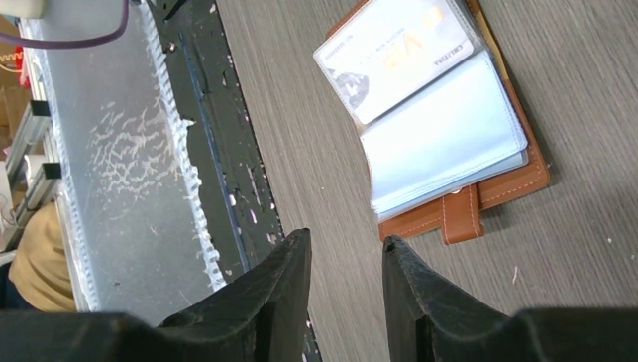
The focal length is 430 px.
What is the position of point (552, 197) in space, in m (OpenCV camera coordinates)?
(0.118, 0.008, 0.208)

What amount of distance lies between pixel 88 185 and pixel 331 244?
49.9cm

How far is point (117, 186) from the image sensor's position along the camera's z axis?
1.946 ft

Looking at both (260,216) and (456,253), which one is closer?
(456,253)

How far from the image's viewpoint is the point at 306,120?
1.089ft

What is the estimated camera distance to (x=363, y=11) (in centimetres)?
24.9

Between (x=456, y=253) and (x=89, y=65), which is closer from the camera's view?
(x=456, y=253)

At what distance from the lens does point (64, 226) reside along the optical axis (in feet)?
2.519

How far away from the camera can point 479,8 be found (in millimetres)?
228

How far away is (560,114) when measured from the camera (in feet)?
0.666

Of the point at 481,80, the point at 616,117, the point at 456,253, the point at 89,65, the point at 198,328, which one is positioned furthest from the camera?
the point at 89,65

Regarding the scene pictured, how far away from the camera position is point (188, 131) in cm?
45.0

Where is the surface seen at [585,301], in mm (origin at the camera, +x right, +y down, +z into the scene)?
(132, 60, 199)

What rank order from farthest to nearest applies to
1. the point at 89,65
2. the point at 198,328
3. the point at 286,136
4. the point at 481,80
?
the point at 89,65, the point at 286,136, the point at 481,80, the point at 198,328

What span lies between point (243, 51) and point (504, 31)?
9.22 inches

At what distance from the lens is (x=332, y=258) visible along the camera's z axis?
32.1 cm

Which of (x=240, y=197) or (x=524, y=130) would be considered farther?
(x=240, y=197)

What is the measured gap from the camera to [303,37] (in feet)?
1.078

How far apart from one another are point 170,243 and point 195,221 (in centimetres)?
6.3

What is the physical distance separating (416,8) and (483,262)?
0.145 meters

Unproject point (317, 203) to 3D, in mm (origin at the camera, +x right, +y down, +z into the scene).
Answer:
(0, 18, 329)

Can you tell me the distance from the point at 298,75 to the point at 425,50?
12.5cm

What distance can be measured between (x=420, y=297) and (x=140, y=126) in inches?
19.97
